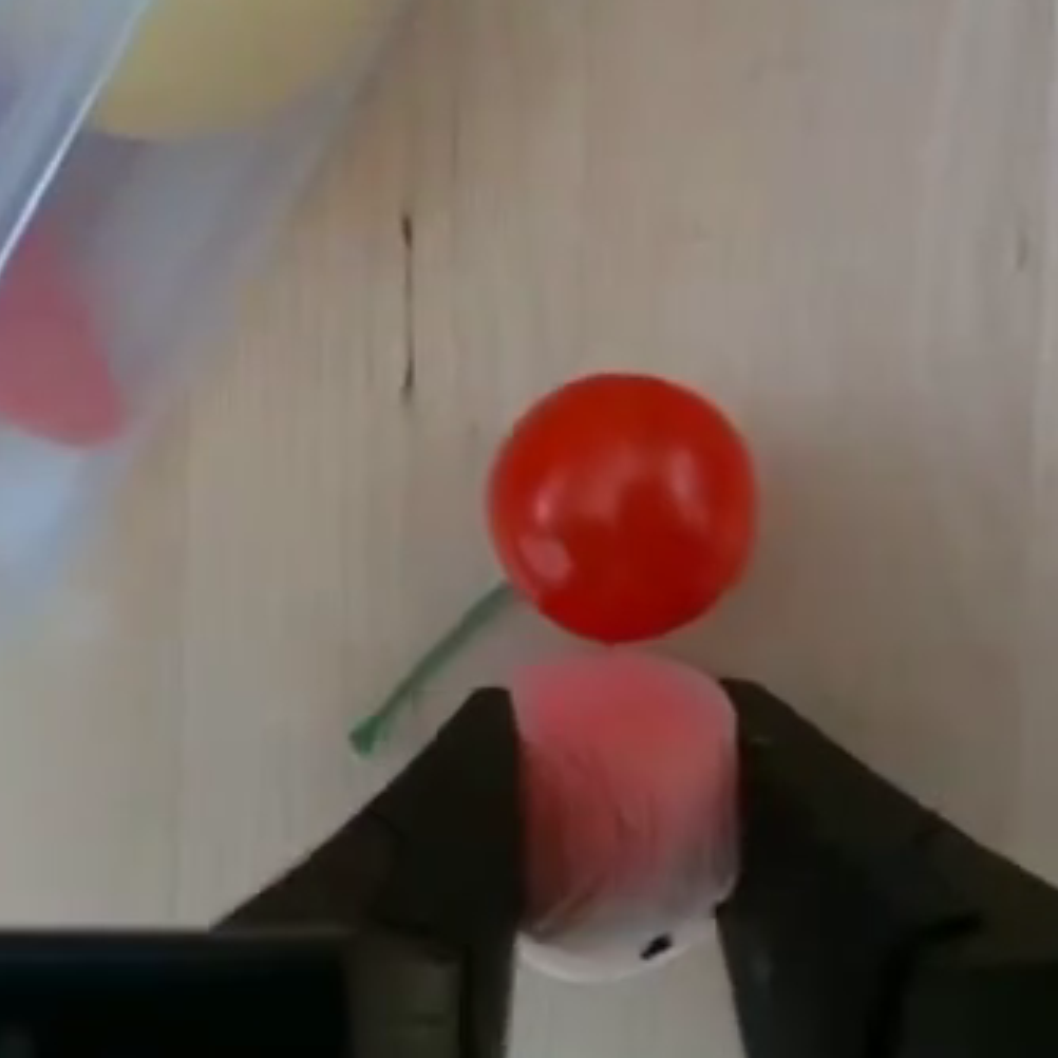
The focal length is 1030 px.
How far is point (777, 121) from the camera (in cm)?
9.6
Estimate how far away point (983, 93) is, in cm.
9.1
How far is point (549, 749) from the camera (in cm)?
8.8
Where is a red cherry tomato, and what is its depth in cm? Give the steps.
Location: (622, 470)
Edges: (489, 508), (755, 508)
Apparent size = 755 - 489 = 266 px
Actual size ~ 2.3 cm
Depth = focal length * actual size / apparent size = 1030 * 2.3 / 266 = 8.9 cm
